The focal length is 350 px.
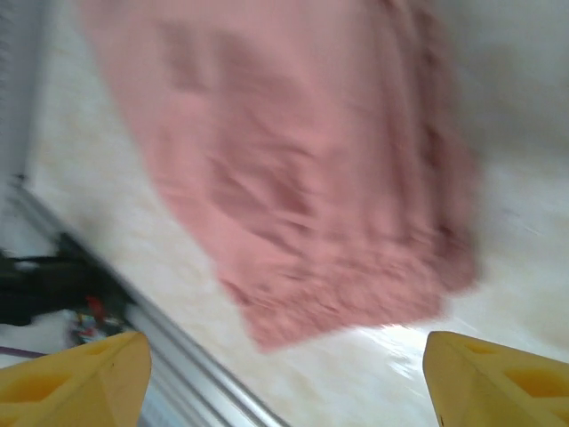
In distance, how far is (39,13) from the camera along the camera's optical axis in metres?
0.568

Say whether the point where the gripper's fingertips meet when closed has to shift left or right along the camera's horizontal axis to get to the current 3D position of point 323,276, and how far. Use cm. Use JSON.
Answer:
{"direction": "right", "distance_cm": 2.2}

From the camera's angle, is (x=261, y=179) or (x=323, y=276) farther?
(x=261, y=179)

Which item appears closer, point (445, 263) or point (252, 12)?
point (445, 263)

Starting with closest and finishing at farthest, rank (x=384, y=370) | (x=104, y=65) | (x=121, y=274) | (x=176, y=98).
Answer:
1. (x=384, y=370)
2. (x=176, y=98)
3. (x=104, y=65)
4. (x=121, y=274)

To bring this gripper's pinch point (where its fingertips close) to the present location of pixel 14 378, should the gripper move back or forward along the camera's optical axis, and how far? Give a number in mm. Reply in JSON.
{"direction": "back", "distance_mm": 26}

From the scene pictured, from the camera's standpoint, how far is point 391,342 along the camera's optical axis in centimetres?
23.0

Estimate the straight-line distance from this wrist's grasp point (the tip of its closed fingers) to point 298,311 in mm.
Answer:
129

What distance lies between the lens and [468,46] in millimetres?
201

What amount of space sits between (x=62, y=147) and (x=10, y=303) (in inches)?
9.73

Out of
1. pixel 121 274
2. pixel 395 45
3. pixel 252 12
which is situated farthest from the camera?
pixel 121 274

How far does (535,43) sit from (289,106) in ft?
0.481

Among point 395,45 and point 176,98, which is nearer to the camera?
point 395,45

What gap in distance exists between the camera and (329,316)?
21.0cm

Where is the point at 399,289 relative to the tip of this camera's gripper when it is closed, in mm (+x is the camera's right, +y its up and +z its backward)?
(60, -3, -92)

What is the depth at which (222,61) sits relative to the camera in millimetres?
290

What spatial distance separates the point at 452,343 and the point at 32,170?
27.17 inches

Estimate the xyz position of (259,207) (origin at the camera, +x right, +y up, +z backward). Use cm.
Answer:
(-1.7, 0.6, -22.9)

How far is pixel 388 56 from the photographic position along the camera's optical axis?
0.191m

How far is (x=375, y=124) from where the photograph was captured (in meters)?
0.194

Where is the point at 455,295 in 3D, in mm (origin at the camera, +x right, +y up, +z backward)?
(102, -47, -208)

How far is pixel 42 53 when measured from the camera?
59.0 cm

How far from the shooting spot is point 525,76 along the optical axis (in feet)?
0.609

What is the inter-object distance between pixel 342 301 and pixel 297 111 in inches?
5.19

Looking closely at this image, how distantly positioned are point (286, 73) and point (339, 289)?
0.519 ft

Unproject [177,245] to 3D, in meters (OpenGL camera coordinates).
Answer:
(-0.110, -0.029, -0.359)

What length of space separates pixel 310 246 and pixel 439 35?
0.150 metres
